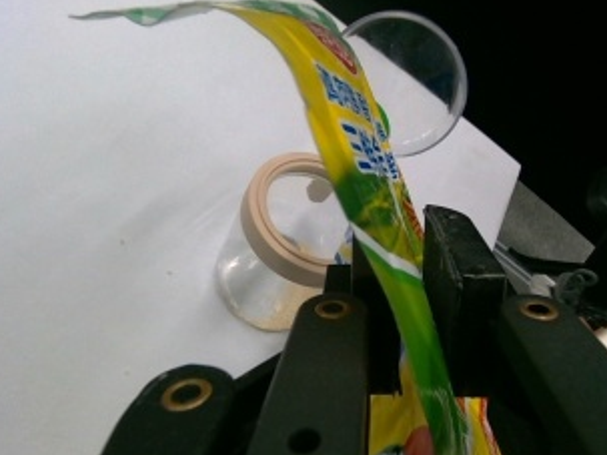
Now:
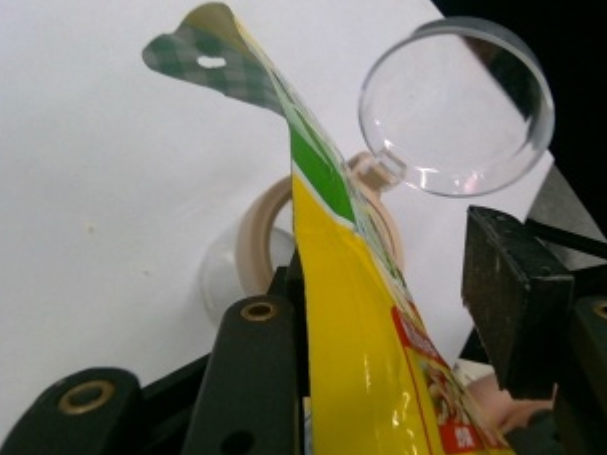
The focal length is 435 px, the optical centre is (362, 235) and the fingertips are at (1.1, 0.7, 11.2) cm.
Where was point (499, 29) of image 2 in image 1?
[415, 13]
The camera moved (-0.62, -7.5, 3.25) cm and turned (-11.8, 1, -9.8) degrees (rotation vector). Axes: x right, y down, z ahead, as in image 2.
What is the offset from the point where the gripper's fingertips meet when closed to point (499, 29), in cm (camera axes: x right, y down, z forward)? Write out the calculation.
Match in image 1: (415, 13)
Lens distortion: small
With the camera's turn undone = (415, 13) rotated by (11.8, -1, 9.8) degrees = (465, -100)
Disparity in y = -100 − 29 = -129 px
Pixels from centre = -100 − 235 = -335 px
Depth = (focal length × move down − pixels from centre × move ahead) / disparity = (435 × (-7.5) − (-335) × 3.25) / (-129) = (-3262.5 − (-1088.75)) / (-129) = -2173.75 / (-129) = 16.9 cm
Right of the camera = (x − centre x) × depth / focal length = (499 − 362) × 16.9 / 435 = 5.3 cm
Down from the camera = (y − centre y) × depth / focal length = (29 − 235) × 16.9 / 435 = -8.0 cm
From the fingertips = (right, down, depth) − fingertips = (5.3, -8.0, 16.9) − (1.1, 0.7, 11.2) = (4.2, -8.7, 5.7) cm
Between the fingers? no
